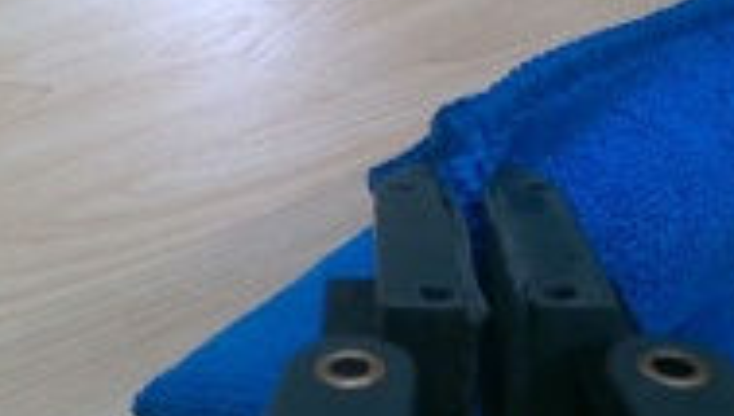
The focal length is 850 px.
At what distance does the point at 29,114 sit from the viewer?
0.820 feet

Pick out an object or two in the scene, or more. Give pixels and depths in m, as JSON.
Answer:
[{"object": "blue cloth", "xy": [693, 153], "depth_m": 0.117}]

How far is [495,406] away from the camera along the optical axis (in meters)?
0.083

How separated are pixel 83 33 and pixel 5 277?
102 mm

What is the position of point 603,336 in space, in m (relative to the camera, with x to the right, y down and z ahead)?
(0.021, 0.011, 0.075)

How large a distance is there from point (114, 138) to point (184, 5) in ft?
0.231

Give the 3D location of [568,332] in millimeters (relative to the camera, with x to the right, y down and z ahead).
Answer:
(18, 11, 75)

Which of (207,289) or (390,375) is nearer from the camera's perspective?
(390,375)

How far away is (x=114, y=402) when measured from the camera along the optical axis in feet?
0.633

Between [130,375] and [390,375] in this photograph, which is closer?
[390,375]

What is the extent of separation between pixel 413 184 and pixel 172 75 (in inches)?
7.33

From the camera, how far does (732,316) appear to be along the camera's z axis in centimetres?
22.3

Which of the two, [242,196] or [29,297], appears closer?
[29,297]

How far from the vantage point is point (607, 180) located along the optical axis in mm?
109

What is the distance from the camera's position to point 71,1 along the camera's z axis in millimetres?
289

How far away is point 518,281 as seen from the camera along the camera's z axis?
0.257 ft

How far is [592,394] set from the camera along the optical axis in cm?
7.2

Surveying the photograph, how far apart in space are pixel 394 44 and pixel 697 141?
0.190 metres
